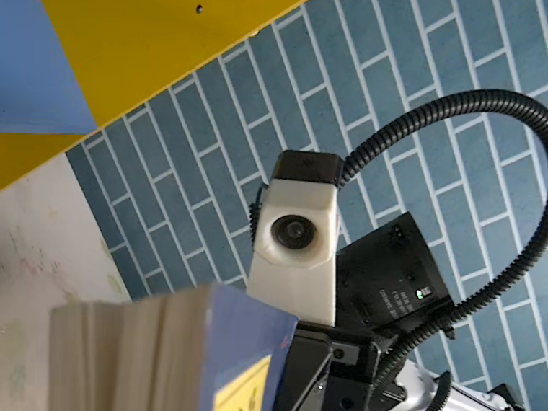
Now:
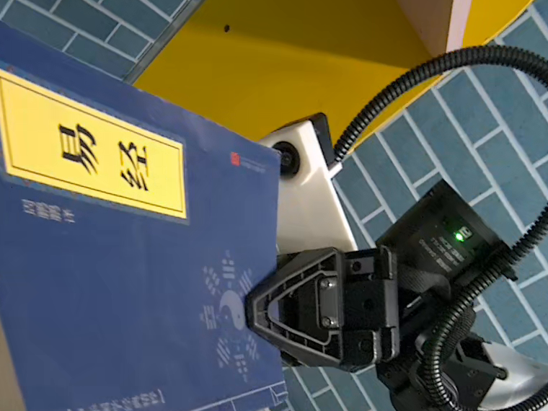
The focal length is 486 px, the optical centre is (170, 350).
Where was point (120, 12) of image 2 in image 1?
out of view
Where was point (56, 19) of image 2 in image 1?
out of view
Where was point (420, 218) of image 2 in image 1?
moved
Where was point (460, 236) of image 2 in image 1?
moved
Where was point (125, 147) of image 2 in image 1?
moved
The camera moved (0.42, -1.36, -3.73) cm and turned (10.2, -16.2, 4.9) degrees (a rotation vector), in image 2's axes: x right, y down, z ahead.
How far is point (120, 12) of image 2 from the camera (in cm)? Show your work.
Same point in image 1: out of view, so can't triangulate
Depth ≈ 70.8 cm
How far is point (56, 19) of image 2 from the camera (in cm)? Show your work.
Same point in image 1: out of view, so can't triangulate
Depth ≈ 65.3 cm
